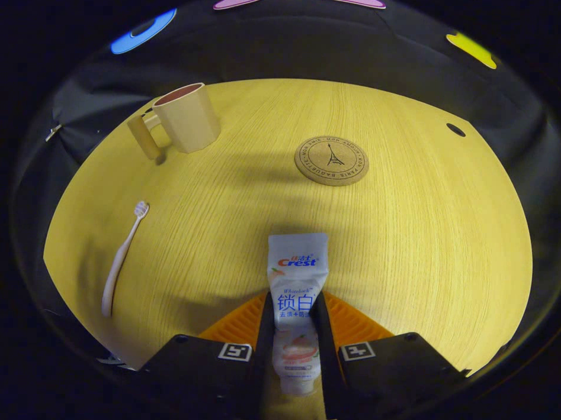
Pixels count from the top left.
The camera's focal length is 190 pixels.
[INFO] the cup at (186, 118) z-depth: 0.20 m
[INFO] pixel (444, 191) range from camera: 0.19 m
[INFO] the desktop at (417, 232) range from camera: 0.17 m
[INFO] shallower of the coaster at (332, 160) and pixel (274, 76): the coaster at (332, 160)
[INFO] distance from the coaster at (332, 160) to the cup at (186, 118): 0.20 m
